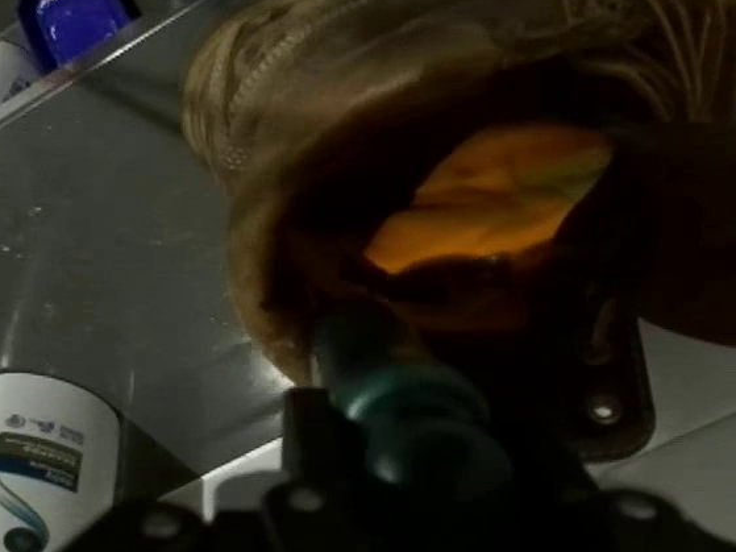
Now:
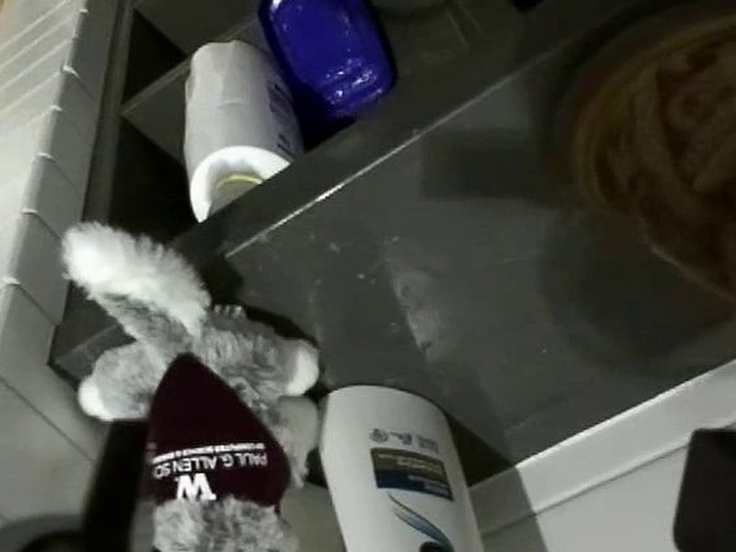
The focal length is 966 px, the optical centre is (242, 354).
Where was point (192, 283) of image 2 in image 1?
out of view
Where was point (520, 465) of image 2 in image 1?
[206, 477]
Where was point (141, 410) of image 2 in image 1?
out of view
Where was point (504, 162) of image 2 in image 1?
[143, 133]
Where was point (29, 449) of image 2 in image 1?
out of view
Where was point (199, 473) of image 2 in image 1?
out of view
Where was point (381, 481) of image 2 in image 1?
out of view
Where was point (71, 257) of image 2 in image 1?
out of view
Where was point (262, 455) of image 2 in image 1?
out of view
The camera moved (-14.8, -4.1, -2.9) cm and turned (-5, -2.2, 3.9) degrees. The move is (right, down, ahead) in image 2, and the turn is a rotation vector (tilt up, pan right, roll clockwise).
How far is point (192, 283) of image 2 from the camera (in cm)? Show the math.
In image 1: out of view, so can't triangulate
Depth ≈ 40.7 cm
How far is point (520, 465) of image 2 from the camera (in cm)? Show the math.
In image 1: (206, 477)
Lens distortion: small
Without the rotation = (206, 477) rotated by (5, 2.2, -3.9) degrees = (249, 393)
Shift in x = 249 - 520 = -271 px
Pixels from centre = 249 - 242 = 7 px
Depth = (focal length * move right - pixels from centre * move ahead) / shift = (966 * (-14.8) - 7 * (-2.9)) / (-271) = (-14296.8 - (-20.3)) / (-271) = -14276.5 / (-271) = 52.7 cm
